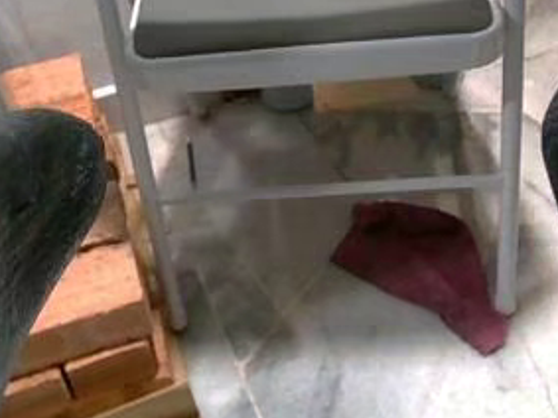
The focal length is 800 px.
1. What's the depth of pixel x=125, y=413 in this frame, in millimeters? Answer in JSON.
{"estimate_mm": 882}
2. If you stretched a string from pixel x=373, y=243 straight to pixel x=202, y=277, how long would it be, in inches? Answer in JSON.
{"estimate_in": 9}
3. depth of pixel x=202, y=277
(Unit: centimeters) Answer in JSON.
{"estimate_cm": 106}
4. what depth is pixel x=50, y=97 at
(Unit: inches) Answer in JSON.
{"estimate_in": 40}
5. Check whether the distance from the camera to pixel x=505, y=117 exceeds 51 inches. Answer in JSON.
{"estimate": false}
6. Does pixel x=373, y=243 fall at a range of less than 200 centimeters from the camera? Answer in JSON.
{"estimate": true}
